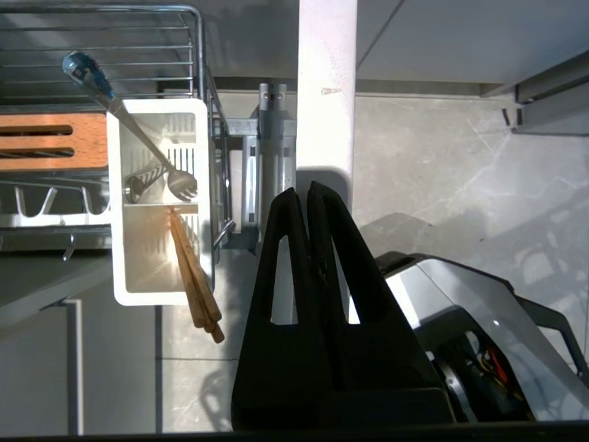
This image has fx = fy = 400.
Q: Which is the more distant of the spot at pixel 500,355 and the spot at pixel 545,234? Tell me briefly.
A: Farther: the spot at pixel 545,234
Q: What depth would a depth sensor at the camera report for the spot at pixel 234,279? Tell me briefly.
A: Looks like 35.0 inches.
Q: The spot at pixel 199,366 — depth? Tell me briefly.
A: The spot at pixel 199,366 sits about 36.6 inches away.
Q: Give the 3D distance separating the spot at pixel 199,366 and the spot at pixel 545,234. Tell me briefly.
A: Just about 34.0 inches.
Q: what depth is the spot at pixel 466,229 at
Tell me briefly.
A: About 36.7 inches.
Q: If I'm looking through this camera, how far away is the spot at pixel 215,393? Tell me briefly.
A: The spot at pixel 215,393 sits about 37.2 inches away.
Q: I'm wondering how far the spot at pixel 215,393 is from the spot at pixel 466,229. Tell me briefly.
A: It's about 27.8 inches.
